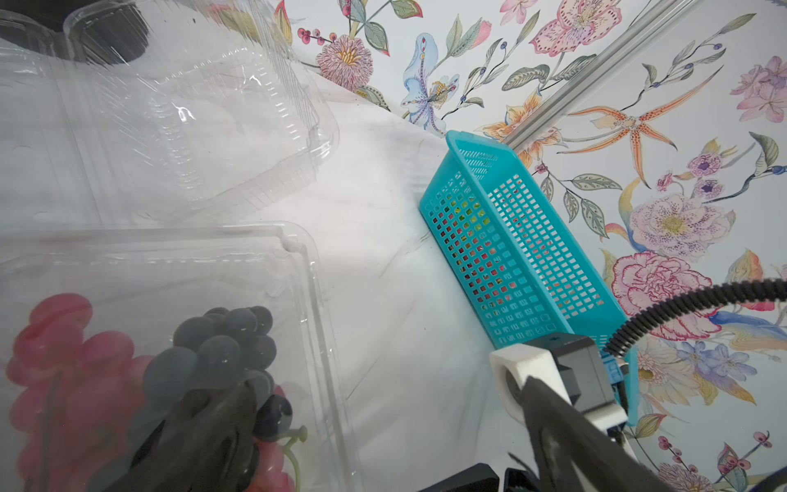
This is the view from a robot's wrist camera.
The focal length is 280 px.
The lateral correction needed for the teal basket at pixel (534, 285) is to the right.
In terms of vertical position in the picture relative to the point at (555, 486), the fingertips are further up.
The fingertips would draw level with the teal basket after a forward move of 17.5 centimeters.
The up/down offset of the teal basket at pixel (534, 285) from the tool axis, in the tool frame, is 8.3 centimeters down.
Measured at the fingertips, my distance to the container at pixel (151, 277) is 17.2 centimeters.
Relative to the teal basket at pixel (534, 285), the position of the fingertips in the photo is lower.
